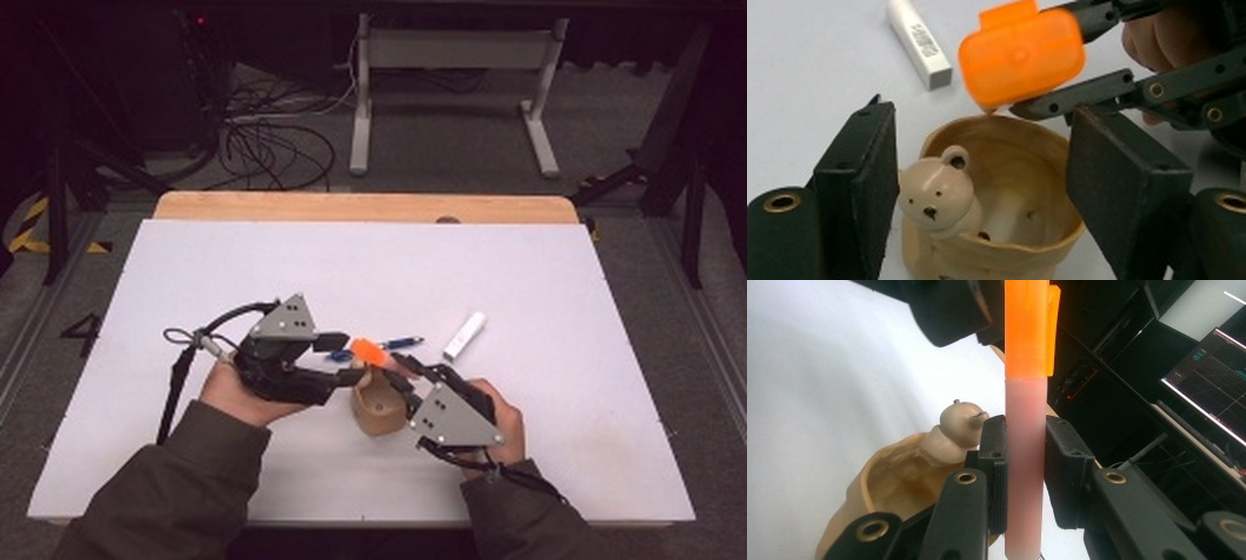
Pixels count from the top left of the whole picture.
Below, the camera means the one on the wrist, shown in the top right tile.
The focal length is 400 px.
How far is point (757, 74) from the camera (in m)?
0.30
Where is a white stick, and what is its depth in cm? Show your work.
Pixel: (919, 41)
Edges: (906, 49), (932, 35)
Span in the image = sqrt((932 - 906)**2 + (49 - 35)**2) = 30 px
Real span ~ 2.3 cm
Depth = focal length * real span / span in the image = 400 * 2.3 / 30 = 30.7 cm
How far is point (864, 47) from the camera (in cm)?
32.5
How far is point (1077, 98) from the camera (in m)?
0.14
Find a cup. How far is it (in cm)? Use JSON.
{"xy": [1007, 255], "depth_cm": 15.6}
